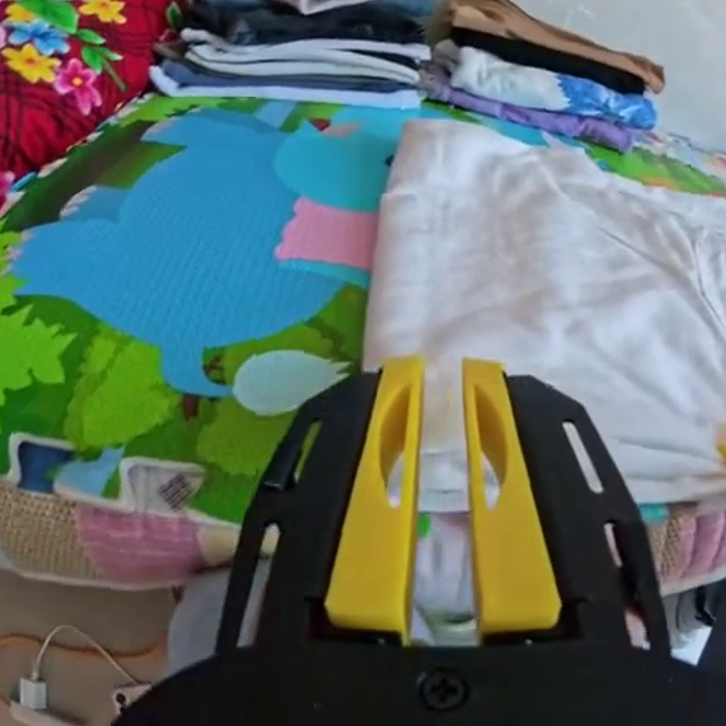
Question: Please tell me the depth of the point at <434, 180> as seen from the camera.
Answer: ~42.5 centimetres

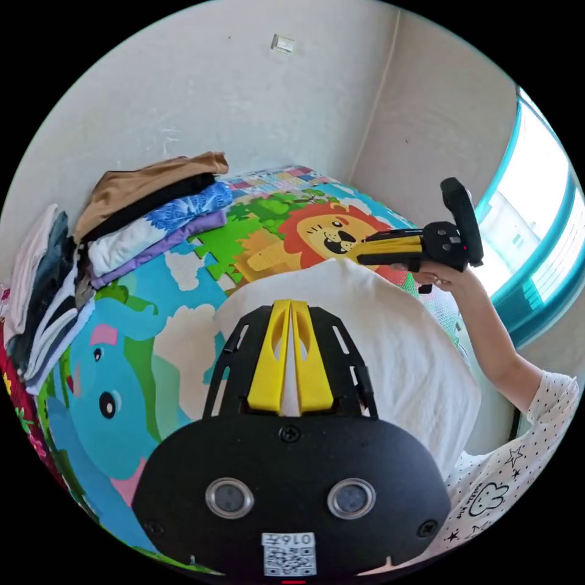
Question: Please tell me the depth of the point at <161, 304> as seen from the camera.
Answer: ~30.6 centimetres

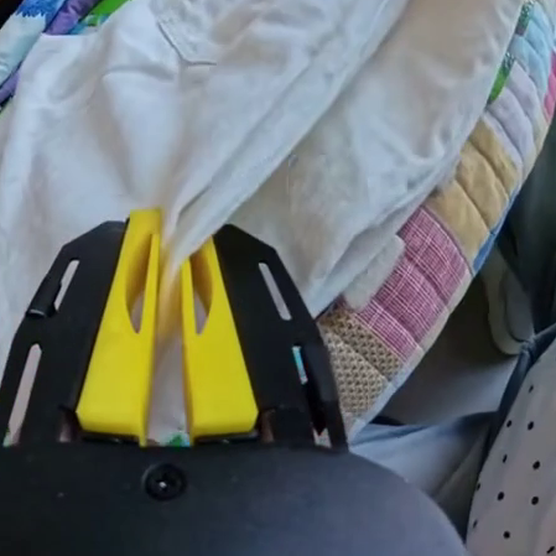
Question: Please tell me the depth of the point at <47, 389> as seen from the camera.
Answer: ~6.0 centimetres

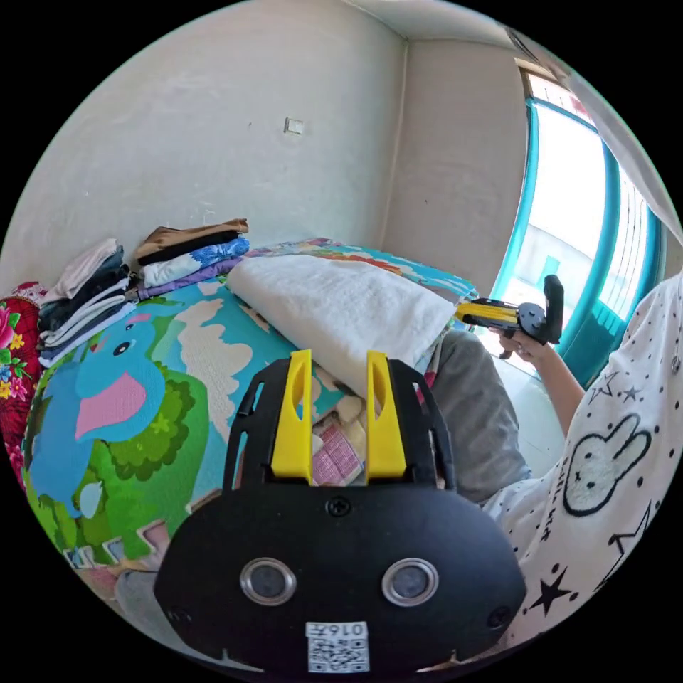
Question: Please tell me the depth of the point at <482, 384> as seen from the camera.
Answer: ~37.0 centimetres

